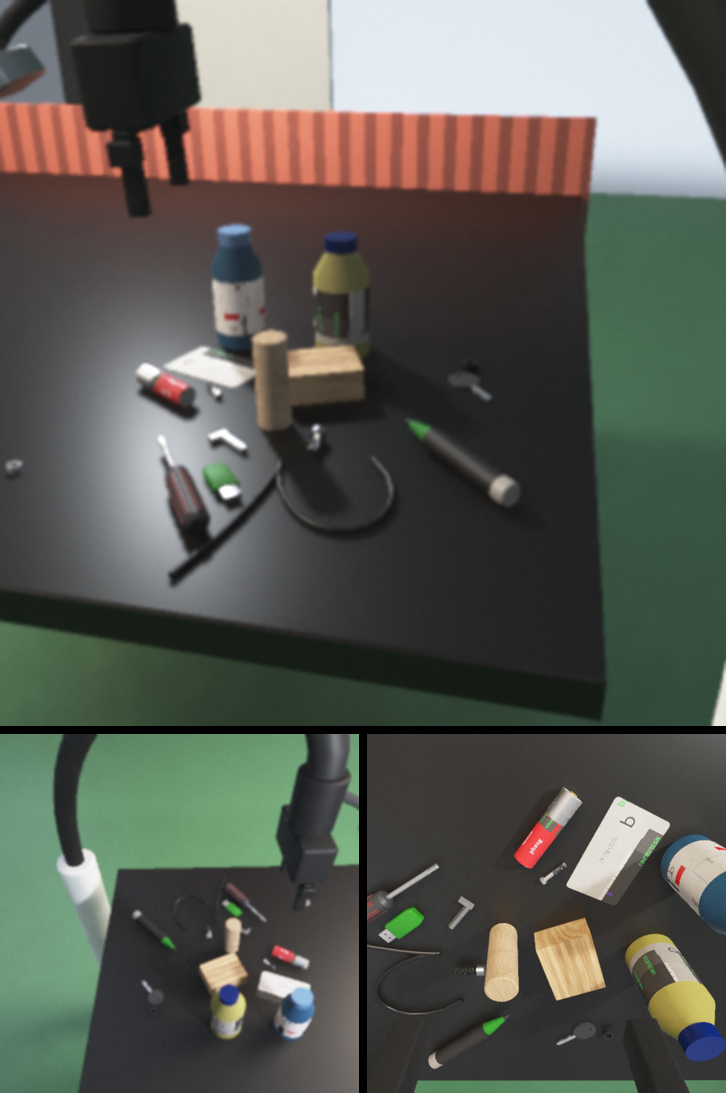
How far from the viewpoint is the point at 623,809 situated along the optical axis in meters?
0.257

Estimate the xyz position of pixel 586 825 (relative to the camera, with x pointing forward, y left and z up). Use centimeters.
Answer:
(26.2, -3.3, 7.2)

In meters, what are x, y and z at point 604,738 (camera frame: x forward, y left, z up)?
(0.230, -0.042, 0.126)

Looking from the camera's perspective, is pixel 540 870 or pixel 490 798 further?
pixel 540 870

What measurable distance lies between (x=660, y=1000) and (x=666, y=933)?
0.280ft

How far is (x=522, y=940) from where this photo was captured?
1.038 ft

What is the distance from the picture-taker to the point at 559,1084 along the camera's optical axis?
6.339 ft

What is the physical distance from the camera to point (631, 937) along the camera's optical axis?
0.327 metres

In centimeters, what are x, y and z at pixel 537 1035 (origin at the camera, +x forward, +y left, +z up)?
(39.6, 1.1, -15.2)

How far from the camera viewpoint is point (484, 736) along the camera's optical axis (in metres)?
0.221

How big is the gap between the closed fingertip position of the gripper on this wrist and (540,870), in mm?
181

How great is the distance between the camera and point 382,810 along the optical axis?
0.239m

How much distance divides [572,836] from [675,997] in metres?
0.156

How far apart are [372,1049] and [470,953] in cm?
19.9

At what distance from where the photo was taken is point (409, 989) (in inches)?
13.27

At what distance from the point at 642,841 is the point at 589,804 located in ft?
0.189

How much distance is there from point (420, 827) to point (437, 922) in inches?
3.62

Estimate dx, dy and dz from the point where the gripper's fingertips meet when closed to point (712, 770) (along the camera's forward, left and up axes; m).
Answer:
(0.132, -0.134, 0.154)

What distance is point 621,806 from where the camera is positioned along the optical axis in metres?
0.256

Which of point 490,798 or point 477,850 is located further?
point 477,850

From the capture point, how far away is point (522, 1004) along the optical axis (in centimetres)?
36.4

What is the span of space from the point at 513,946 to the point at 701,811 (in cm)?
19.3

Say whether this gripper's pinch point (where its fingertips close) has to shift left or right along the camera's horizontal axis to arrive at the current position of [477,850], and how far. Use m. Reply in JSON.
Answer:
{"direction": "left", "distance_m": 0.050}
